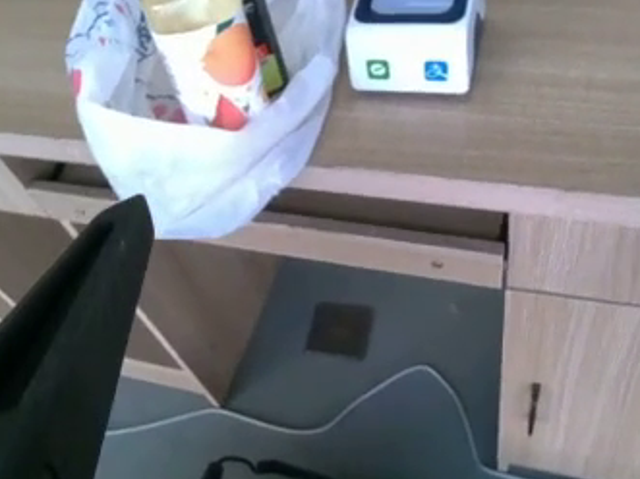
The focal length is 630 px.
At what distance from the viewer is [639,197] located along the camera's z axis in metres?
0.40

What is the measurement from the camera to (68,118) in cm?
57.5

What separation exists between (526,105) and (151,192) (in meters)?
0.28

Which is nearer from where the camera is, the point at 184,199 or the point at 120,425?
the point at 184,199

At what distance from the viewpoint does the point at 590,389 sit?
651 millimetres

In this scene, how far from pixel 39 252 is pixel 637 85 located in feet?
3.07

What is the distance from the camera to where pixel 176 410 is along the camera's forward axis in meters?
1.17

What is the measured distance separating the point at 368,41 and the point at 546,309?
0.28 m

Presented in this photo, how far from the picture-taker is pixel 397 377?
43.77 inches

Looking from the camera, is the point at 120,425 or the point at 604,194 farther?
the point at 120,425

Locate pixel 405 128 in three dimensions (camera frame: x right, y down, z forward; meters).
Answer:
(0.066, -0.084, 0.483)

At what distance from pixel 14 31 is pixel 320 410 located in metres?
0.74

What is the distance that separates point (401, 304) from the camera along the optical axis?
1201mm

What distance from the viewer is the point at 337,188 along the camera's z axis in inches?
19.10

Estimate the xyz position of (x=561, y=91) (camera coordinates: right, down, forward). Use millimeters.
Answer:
(184, -112, 475)

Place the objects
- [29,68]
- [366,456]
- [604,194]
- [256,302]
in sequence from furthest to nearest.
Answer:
[256,302] → [366,456] → [29,68] → [604,194]

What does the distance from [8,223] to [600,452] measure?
915 millimetres

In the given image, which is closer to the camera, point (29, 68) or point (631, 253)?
point (631, 253)

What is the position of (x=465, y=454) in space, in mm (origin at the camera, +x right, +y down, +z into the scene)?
(234, 347, 1004)

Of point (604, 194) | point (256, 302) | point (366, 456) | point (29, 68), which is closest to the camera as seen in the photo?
point (604, 194)

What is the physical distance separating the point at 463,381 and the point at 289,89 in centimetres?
75.8

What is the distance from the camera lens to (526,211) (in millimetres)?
442

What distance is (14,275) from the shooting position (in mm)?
1029
